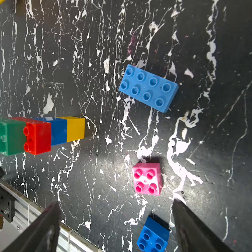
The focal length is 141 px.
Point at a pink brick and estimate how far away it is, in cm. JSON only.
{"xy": [147, 178], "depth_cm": 17.2}
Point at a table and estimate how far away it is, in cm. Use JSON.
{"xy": [249, 130], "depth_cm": 13.8}
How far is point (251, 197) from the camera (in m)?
0.14
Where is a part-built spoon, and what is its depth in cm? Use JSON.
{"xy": [28, 134], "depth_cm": 14.8}
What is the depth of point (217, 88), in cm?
14.7
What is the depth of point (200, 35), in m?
0.15
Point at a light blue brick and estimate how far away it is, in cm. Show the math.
Location: (149, 88)
Edge pixels: (122, 78), (173, 99)
Span in the image = √((173 - 122)² + (99 - 78)²) = 55 px
Real span ≈ 6.5 cm
Distance = focal length · real span / span in the image = 141 · 6.5 / 55 = 16.7 cm
